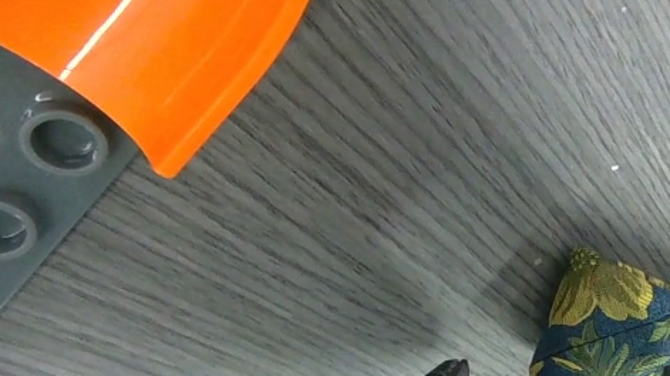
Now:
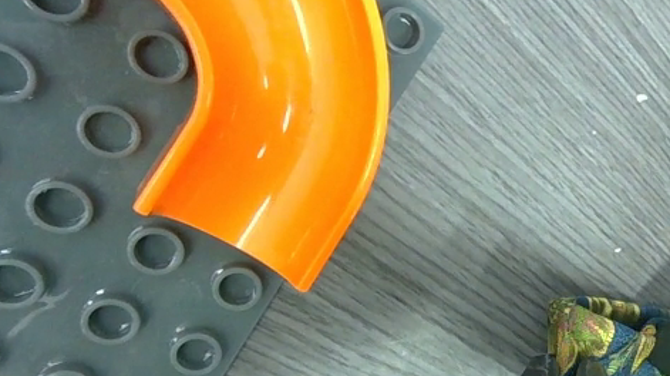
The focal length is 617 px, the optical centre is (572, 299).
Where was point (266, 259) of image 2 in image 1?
[112, 106]
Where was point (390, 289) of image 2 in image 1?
[313, 171]
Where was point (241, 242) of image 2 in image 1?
[67, 70]
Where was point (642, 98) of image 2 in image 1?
out of view
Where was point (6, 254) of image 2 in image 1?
out of view
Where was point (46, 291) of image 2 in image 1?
out of view
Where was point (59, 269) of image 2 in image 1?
out of view
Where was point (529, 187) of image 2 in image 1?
[525, 66]
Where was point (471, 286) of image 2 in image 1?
[424, 184]
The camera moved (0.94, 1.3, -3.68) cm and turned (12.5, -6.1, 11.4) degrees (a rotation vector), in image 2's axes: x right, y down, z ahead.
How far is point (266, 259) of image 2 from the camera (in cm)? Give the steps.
In image 1: (112, 106)
Lens distortion: too large to triangulate
Depth by eye ≈ 11.8 cm
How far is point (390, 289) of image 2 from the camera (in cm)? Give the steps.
In image 1: (313, 171)
Lens distortion: small
Without the rotation = (313, 171) rotated by (-12.5, 6.1, -11.4) degrees = (384, 353)
Parallax in y = 353 − 289 = 64 px
Pixels from centre = 353 − 299 = 54 px
Depth = (focal length × move down − pixels from centre × move ahead) / parallax = (617 × 1.3 − 54 × (-3.68)) / 64 = (802.1 − (-198.72)) / 64 = 1000.82 / 64 = 15.6 cm
